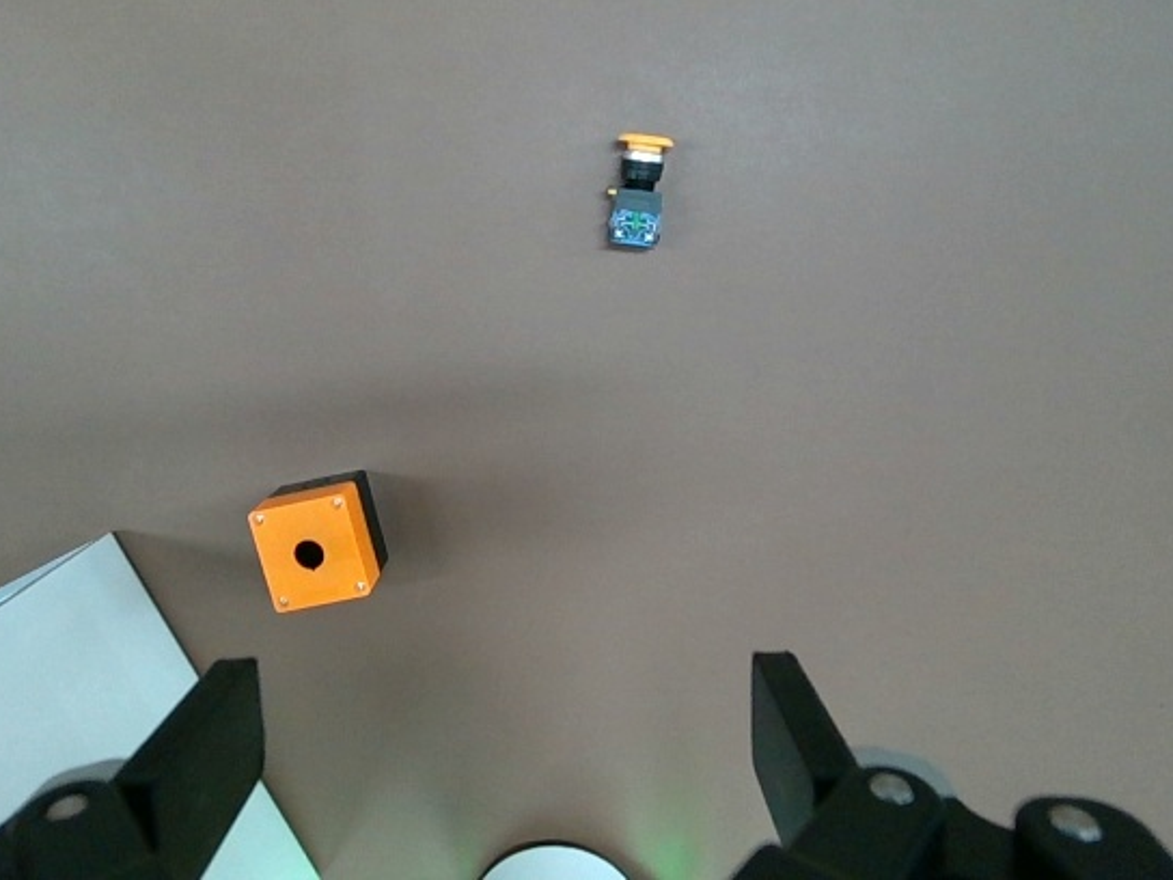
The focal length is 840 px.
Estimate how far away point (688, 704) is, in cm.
67.5
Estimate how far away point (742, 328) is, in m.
0.622
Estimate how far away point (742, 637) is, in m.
0.664
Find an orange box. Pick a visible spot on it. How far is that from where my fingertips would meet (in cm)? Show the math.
Where the fingertips would meet: pixel (506, 669), depth ≈ 16.4 cm
Orange box: pixel (320, 540), depth ≈ 59.2 cm
Ahead = object depth - fingertip depth = 59.2 - 16.4 = 42.8 cm
Right of the fingertips ≈ -16.1 cm
Down from the fingertips ≈ 6.4 cm
Distance = sqrt(ahead^2 + right^2 + down^2) = sqrt(42.8^2 + (-16.1)^2 + 6.4^2) = 46.2 cm
